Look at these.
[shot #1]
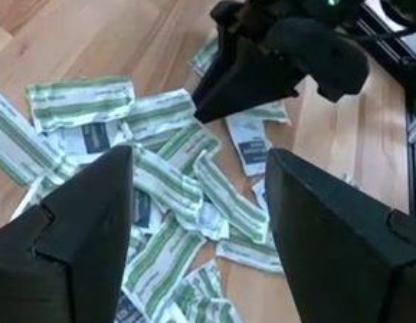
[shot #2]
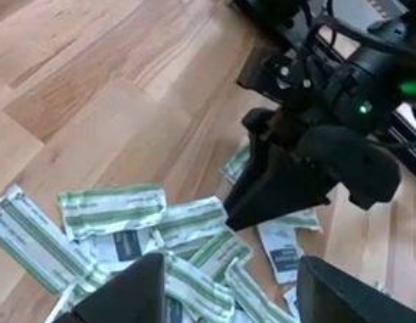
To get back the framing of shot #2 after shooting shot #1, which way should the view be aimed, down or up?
up
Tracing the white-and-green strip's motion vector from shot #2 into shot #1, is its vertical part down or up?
up
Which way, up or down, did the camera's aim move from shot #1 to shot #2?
up
